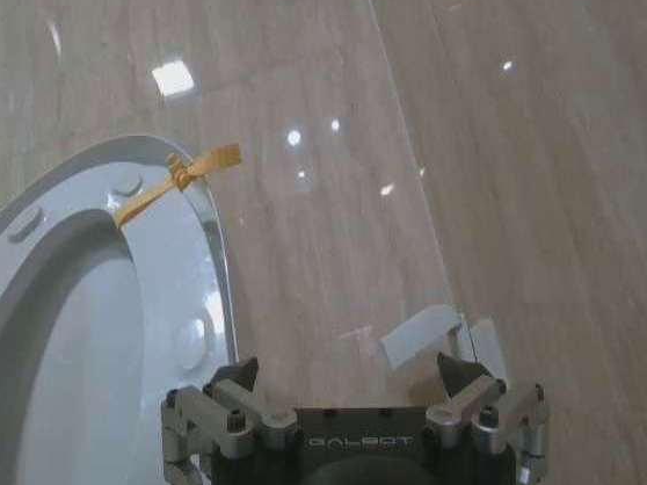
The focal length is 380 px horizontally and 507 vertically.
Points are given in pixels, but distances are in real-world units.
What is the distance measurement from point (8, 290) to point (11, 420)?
4.26 inches

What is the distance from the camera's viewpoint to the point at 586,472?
27.4cm

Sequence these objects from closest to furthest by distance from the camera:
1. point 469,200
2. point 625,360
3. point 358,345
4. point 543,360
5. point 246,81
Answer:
point 625,360 < point 543,360 < point 469,200 < point 358,345 < point 246,81

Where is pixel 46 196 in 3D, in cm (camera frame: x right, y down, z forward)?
(-34.8, -4.3, 47.8)

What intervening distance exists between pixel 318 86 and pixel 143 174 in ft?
1.33

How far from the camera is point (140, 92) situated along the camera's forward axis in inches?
31.11

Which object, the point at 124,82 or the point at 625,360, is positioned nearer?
the point at 625,360

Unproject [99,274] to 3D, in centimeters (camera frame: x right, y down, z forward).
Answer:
(-27.4, 3.0, 46.0)

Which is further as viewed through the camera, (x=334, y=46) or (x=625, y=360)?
(x=334, y=46)

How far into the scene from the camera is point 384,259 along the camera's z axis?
2.053 feet

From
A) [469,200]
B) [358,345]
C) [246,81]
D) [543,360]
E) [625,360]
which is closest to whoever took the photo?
[625,360]

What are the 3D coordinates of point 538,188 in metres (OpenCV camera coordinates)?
(0.171, -0.032, 0.289)

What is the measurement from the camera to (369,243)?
638 mm

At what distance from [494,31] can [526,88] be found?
0.06 meters

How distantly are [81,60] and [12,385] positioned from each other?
589mm

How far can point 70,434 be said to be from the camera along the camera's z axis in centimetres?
40.8

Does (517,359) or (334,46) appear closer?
(517,359)

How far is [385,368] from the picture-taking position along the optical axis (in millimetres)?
569

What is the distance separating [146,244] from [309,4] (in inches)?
23.03

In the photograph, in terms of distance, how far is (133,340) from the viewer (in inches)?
16.48

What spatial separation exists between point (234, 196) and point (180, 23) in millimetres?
349

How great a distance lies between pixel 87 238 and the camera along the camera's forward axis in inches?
18.19

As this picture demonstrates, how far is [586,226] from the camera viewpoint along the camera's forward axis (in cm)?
25.1
